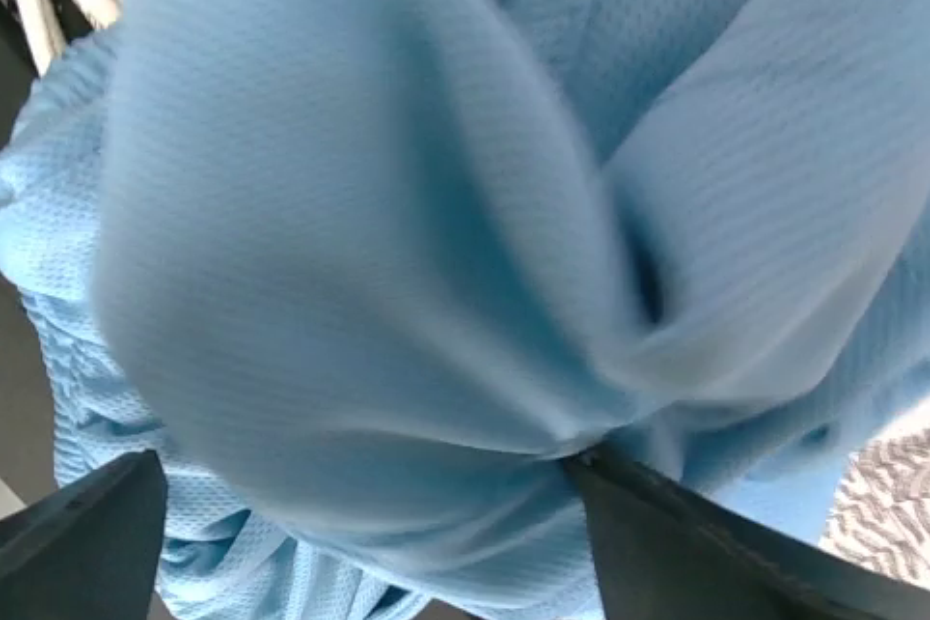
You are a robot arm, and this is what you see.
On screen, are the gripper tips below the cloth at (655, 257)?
Yes.

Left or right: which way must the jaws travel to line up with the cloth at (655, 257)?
Right.

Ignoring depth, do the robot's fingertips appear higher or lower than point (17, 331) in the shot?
Lower.

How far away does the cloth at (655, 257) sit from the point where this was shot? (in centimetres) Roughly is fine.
11 cm.

